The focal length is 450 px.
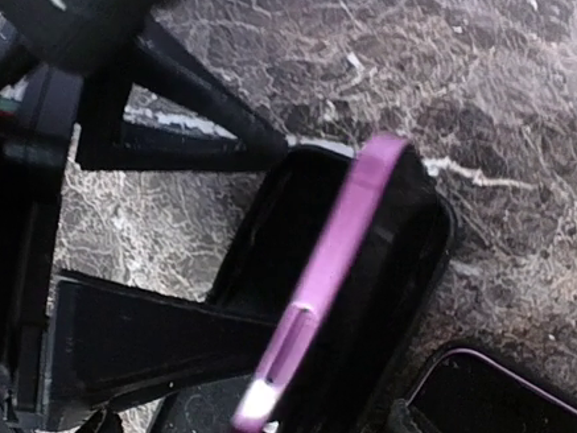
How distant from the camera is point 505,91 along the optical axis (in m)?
0.153

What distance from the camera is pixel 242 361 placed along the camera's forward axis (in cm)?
9.8

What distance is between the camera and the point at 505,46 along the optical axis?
0.512 ft

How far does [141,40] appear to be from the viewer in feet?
0.396

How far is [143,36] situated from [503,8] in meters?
0.141

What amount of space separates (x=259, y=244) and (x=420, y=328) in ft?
0.227

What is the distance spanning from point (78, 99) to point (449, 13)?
0.149 m

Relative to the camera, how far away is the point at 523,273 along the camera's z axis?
0.139 meters

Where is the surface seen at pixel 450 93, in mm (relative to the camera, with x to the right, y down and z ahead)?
(63, -47, 162)

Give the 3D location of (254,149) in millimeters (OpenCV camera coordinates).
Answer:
(-12, -24, 162)

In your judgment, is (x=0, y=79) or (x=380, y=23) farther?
(x=380, y=23)

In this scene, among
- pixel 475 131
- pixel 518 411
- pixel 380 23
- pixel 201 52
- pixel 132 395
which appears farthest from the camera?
pixel 201 52

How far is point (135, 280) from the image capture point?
0.206 metres

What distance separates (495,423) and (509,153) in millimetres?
91

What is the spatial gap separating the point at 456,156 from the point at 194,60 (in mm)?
97

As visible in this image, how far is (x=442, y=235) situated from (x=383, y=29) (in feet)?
0.299

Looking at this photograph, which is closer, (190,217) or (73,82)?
(73,82)

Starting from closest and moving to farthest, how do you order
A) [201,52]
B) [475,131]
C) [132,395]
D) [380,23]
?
1. [132,395]
2. [475,131]
3. [380,23]
4. [201,52]

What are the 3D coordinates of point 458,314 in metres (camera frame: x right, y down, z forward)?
(0.059, 0.034, 0.146)

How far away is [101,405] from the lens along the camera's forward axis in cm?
7.7

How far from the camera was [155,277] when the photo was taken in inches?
7.92

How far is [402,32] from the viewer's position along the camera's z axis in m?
0.175

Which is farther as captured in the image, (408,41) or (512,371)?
(408,41)
